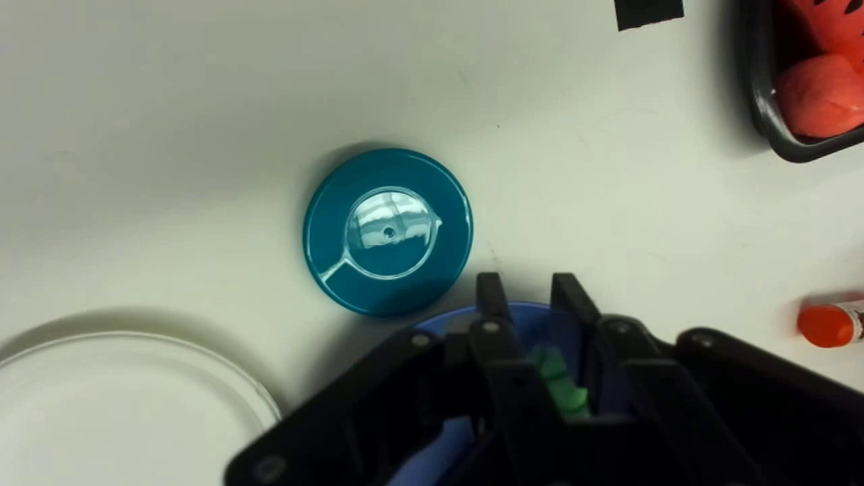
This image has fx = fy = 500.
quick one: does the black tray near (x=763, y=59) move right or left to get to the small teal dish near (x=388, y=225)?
left
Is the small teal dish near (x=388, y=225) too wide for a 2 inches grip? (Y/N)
Y
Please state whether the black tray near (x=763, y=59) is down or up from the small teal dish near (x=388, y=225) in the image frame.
up
